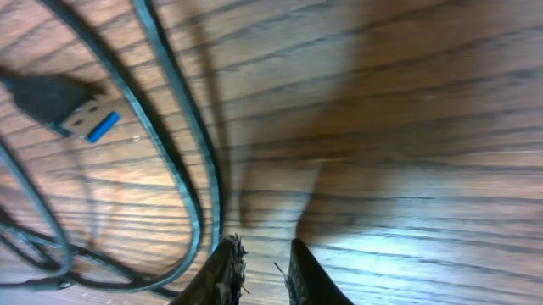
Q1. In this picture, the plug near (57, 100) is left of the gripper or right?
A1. Left

